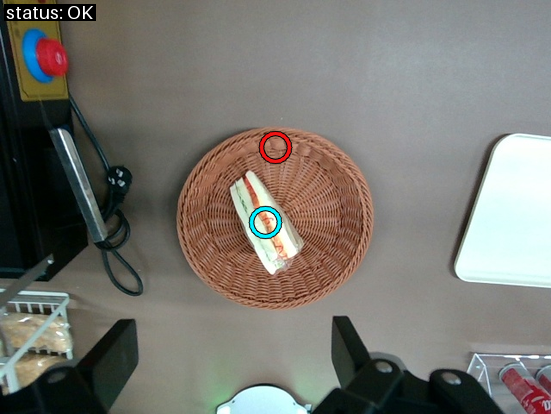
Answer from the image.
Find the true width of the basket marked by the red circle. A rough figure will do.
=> 29 cm
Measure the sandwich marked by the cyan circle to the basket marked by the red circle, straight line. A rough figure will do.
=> 12 cm
